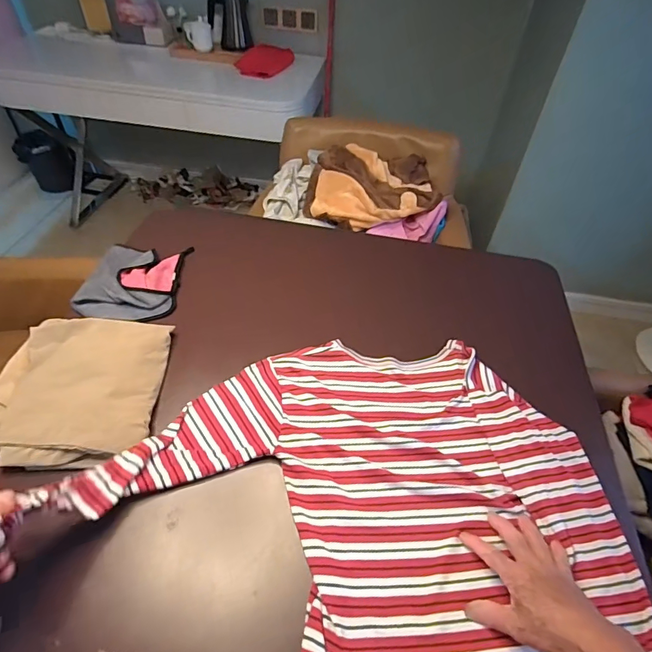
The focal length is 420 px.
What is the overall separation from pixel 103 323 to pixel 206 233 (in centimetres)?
36.8

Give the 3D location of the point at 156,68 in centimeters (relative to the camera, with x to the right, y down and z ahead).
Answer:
(-88.5, -133.3, 225.8)

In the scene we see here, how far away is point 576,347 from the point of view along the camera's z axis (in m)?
0.814

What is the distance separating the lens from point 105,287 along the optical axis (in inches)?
32.78

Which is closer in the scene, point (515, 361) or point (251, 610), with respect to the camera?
point (251, 610)

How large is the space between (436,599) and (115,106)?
2.258 meters

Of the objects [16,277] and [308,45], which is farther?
[308,45]

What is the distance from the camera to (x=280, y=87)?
1.926 meters

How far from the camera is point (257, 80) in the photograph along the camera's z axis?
6.339 ft

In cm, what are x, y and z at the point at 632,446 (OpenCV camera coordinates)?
(62.9, 24.9, 87.0)

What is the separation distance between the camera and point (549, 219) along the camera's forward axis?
6.370 feet

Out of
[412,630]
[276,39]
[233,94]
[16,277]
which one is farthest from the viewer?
[276,39]

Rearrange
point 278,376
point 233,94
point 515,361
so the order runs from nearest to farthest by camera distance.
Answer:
point 278,376 < point 515,361 < point 233,94

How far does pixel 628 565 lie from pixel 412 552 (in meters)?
0.284

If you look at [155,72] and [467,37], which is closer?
[467,37]

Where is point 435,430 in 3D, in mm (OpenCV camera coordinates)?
(172, 166, 663)

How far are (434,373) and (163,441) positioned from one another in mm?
456

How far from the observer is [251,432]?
64.7 centimetres

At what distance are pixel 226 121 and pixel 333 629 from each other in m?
1.888

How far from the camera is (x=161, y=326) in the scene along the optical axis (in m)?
0.748

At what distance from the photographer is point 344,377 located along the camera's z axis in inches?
28.56

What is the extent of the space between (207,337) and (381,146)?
0.951 metres

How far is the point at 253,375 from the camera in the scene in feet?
2.361
